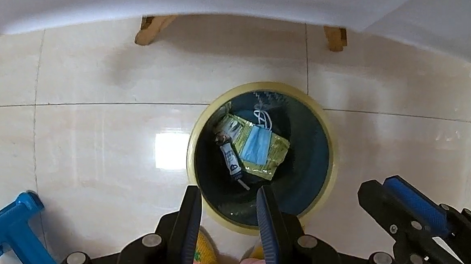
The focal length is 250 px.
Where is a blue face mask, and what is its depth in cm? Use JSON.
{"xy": [254, 152], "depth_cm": 56.9}
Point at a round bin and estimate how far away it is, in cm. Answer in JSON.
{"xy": [302, 181], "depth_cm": 46.6}
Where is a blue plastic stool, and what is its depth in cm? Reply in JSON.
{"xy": [27, 251], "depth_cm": 45.9}
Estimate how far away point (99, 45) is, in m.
0.59
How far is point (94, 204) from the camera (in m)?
0.60
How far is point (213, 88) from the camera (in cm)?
60.4
